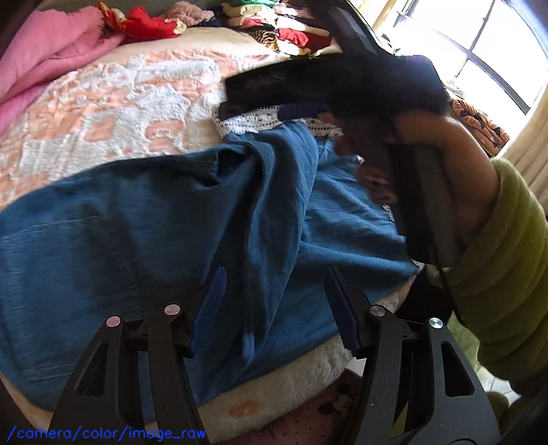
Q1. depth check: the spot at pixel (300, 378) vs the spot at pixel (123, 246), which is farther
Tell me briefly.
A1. Looks like the spot at pixel (300, 378).

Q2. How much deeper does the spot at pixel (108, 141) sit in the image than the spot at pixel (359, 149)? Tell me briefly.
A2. My estimate is 2.3 inches.

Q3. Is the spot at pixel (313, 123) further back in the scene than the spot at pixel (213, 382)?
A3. Yes.

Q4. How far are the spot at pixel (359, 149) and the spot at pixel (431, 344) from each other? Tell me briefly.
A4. Just about 4.4 inches.

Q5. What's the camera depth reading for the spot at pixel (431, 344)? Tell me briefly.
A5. It's 1.9 inches away.

